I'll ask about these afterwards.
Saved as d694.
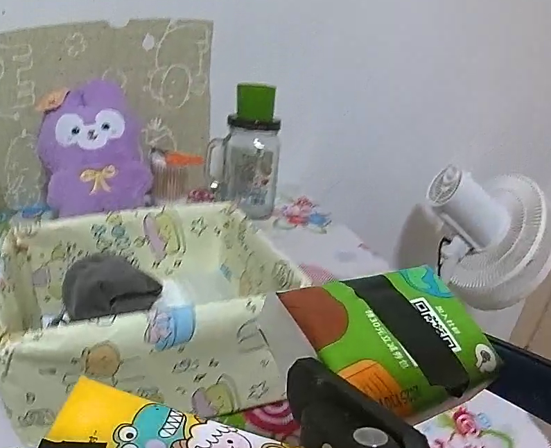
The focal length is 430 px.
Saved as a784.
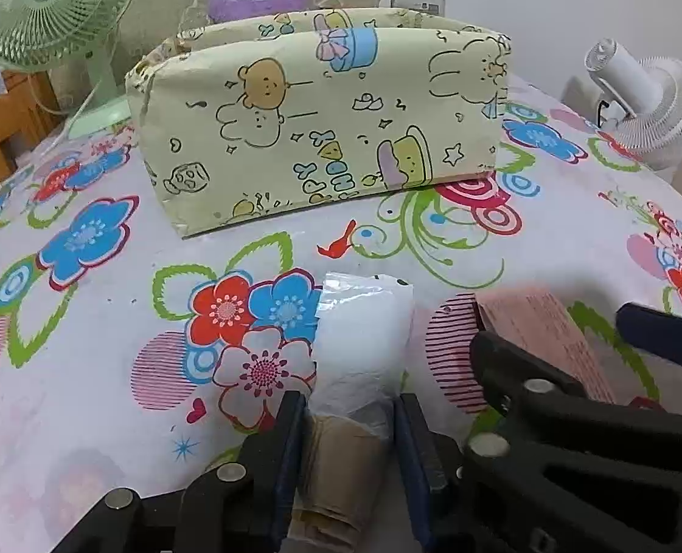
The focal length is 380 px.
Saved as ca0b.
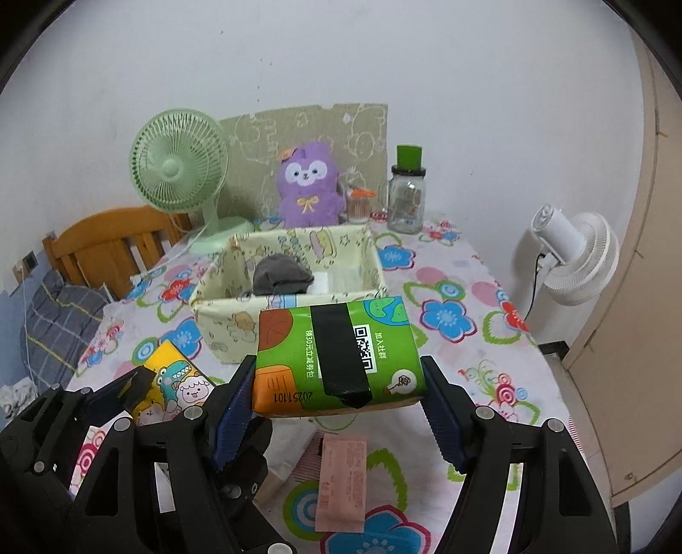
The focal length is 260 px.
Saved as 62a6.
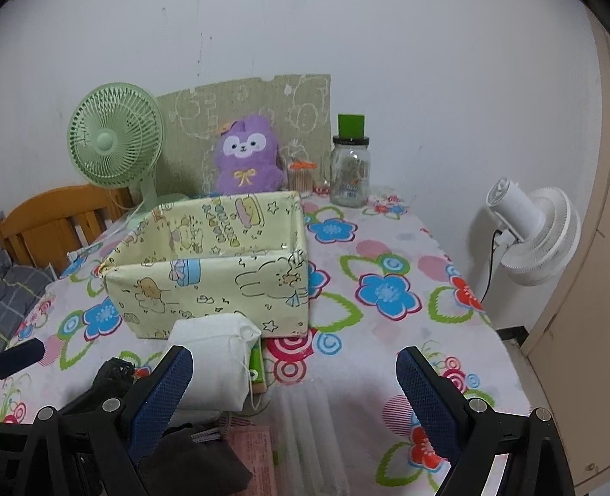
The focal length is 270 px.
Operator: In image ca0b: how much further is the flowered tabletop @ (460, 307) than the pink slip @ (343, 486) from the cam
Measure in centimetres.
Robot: 17.9 centimeters
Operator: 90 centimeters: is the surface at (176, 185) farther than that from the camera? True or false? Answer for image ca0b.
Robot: False
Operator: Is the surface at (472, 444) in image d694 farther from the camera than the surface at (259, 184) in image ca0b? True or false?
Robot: False
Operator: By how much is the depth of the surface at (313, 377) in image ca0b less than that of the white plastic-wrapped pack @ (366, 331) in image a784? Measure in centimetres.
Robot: 2.4 centimeters
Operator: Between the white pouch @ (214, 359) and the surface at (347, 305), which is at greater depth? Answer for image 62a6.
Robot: The surface at (347, 305)
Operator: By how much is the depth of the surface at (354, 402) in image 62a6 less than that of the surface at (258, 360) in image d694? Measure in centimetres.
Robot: 7.0 centimeters
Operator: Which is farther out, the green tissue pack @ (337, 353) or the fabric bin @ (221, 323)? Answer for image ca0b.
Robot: The fabric bin
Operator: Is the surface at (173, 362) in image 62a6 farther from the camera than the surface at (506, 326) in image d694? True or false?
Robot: False
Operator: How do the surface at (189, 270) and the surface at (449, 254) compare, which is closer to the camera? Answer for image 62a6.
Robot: The surface at (189, 270)
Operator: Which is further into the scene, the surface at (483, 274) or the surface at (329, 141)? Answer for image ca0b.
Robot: The surface at (329, 141)
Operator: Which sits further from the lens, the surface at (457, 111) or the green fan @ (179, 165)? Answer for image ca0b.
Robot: The surface at (457, 111)
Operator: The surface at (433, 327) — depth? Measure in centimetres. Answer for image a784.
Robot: 15.0 centimeters
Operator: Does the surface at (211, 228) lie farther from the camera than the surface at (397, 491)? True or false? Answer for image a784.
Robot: True
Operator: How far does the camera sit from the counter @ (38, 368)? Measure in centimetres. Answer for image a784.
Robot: 14.1 centimeters
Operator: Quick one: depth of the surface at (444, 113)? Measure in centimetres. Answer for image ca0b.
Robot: 49.0 centimeters
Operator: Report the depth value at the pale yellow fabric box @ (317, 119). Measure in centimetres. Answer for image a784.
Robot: 16.5 centimeters
